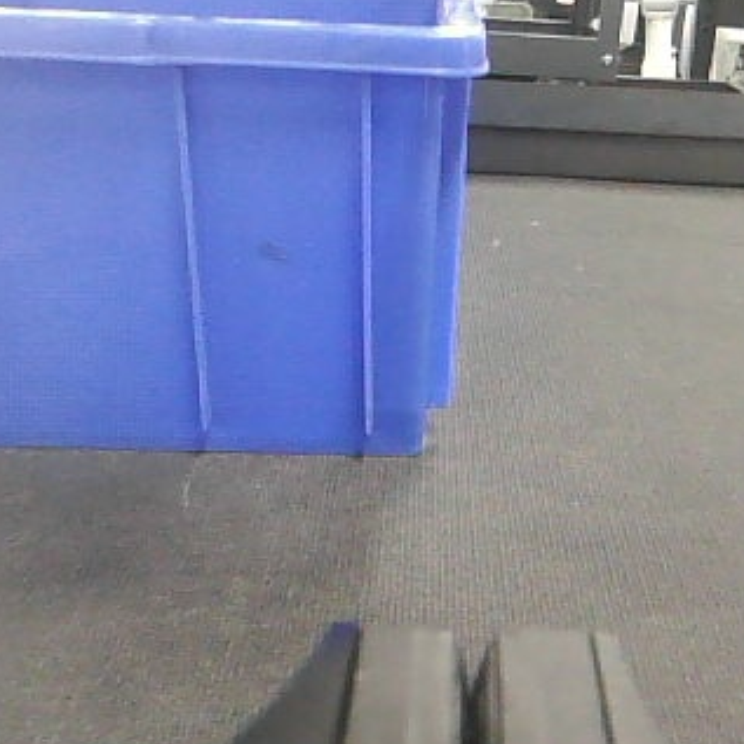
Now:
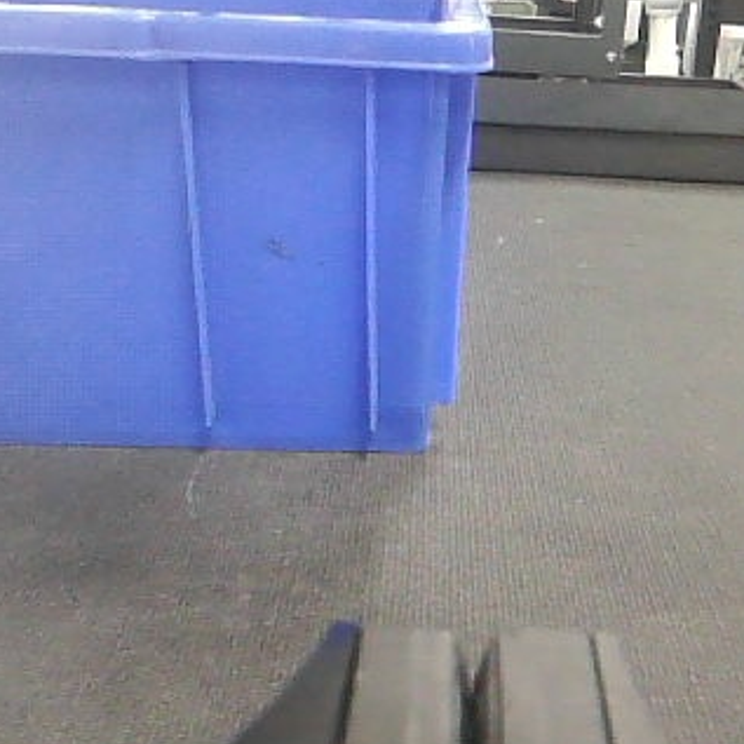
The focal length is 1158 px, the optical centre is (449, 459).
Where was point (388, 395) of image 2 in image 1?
[384, 398]
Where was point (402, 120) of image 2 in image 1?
[398, 125]
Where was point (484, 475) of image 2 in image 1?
[480, 477]
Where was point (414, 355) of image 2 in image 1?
[410, 358]
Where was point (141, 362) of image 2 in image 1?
[138, 365]
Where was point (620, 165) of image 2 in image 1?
[617, 168]
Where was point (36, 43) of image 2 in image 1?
[33, 47]
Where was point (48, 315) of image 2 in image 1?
[45, 318]
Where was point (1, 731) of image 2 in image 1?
out of view
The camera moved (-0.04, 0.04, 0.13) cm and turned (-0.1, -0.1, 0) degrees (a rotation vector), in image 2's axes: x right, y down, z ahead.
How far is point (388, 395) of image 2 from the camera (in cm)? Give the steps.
In image 1: (384, 398)
Lens distortion: small
Without the rotation = (384, 398) rotated by (0.1, 0.1, 0) degrees = (386, 396)
Parallax in x = 386 - 388 = -2 px, too small to triangulate
Depth by eye ≈ 47.4 cm
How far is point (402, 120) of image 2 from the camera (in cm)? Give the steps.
In image 1: (398, 125)
Lens distortion: small
Without the rotation = (398, 125) rotated by (0.1, 0.1, 0) degrees = (400, 123)
Parallax in y = 123 - 120 = 3 px, too small to triangulate
Depth by eye ≈ 42.4 cm
